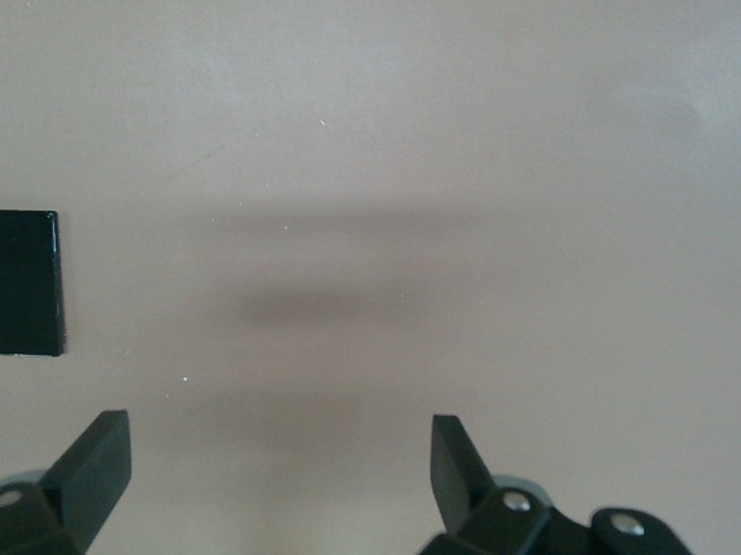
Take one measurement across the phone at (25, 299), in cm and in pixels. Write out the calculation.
Real size: about 15.9 cm
Opposite edges: (20, 210), (29, 354)
Apparent size = sqrt((29 - 20)^2 + (354 - 210)^2) = 144 px
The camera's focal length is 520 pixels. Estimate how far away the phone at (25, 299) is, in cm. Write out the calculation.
Depth = focal length * real size / apparent size = 520 * 15.9 / 144 = 57.4 cm
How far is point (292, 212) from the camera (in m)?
0.536
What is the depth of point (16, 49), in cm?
49.9
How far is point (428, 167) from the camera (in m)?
0.531
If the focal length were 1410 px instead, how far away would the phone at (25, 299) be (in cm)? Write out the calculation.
Depth = focal length * real size / apparent size = 1410 * 15.9 / 144 = 155.7 cm
